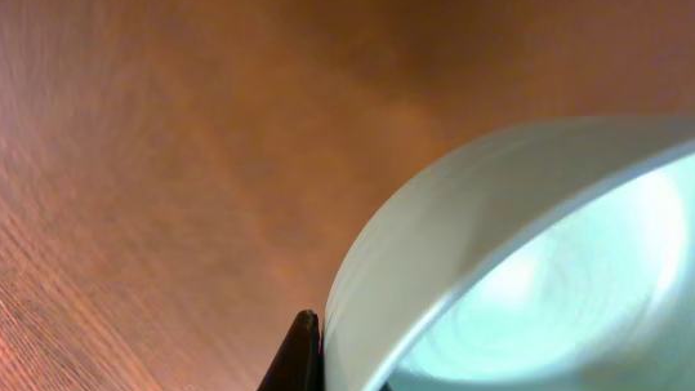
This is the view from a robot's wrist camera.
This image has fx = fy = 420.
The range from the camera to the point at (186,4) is 16.3 cm.
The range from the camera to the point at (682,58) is 23.6 cm.
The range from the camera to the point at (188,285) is 18.2 cm.
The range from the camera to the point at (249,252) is 18.7 cm.
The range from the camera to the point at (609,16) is 21.9 cm.
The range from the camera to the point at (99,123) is 16.2 cm.
